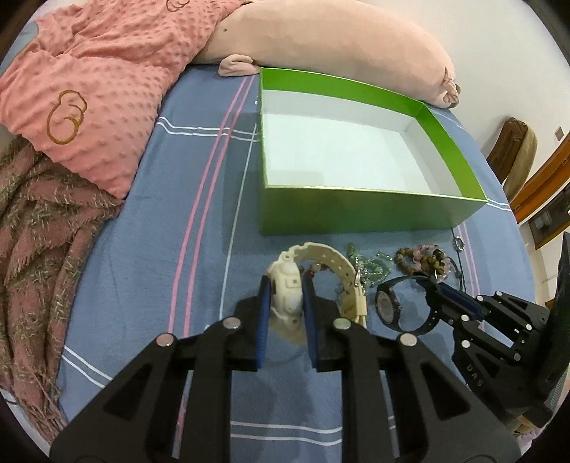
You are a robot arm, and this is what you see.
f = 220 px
Q: Please compare pixel 318,64 and the stiff cream watch seen at 289,296 and say which is nearer to the camera.
A: stiff cream watch seen at 289,296
Q: Let me know the depth of pixel 320,174. Report lengths in meters. Number only.
A: 0.245
Q: Along the viewing direction, how far away is pixel 171,204, in meters? Number only.
A: 0.200
Q: Measure the straight-line distance from the stiff cream watch seen at 289,296 to pixel 318,64. Report lengths in meters. Number only.
A: 0.429
Q: Find the depth of pixel 134,222. Report lengths in meters. Number only.
A: 0.182
Q: how far away is pixel 320,174 from pixel 271,81
Report lengths in meters. Number only.
A: 0.144
Q: I want to know how far pixel 292,259 is from the camera. Report lengths in meters. Number only.
A: 0.126
Q: what is distance between pixel 429,114 and pixel 171,204
Report lengths in meters. Number only.
A: 0.391
